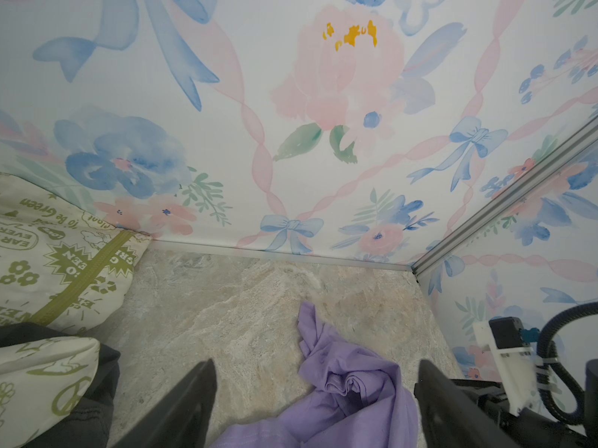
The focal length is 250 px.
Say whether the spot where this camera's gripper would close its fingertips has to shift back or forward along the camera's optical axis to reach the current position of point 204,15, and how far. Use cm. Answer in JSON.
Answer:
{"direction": "forward", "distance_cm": 18.5}

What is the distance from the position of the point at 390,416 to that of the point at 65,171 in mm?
577

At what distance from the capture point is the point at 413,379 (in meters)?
0.530

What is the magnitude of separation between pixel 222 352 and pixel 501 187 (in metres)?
0.728

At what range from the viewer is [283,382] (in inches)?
16.54

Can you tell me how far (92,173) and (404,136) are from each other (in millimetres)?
495

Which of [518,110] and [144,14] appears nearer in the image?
[144,14]

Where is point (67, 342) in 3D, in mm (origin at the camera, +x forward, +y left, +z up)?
(236, 205, -99)

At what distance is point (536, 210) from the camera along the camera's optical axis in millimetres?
573

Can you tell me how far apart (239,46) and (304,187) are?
0.777 ft

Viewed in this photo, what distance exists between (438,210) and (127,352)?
0.683 m

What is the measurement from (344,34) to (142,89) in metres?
0.253

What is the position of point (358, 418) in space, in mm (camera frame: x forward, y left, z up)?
(371, -93, -278)

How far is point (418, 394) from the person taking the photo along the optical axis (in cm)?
8.9

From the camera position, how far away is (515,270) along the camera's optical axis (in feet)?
1.940

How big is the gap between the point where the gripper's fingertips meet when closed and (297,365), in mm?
398

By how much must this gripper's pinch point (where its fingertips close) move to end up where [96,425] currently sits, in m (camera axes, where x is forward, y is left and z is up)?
(0.178, 0.214, -0.143)

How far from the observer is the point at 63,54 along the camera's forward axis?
0.281 m

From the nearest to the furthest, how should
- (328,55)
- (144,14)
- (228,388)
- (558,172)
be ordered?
1. (144,14)
2. (328,55)
3. (228,388)
4. (558,172)

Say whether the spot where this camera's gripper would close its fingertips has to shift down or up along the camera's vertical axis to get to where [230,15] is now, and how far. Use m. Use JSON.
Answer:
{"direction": "up", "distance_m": 0.265}

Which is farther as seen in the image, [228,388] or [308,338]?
[308,338]

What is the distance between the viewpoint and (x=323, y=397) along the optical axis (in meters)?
0.418

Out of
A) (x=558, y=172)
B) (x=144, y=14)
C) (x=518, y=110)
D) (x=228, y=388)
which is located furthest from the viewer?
(x=558, y=172)

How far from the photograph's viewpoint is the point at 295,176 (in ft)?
1.498

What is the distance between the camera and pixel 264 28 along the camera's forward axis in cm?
29.5

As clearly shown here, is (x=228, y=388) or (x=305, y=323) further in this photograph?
(x=305, y=323)

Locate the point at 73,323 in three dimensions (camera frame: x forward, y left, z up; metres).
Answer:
(0.306, 0.259, -0.107)
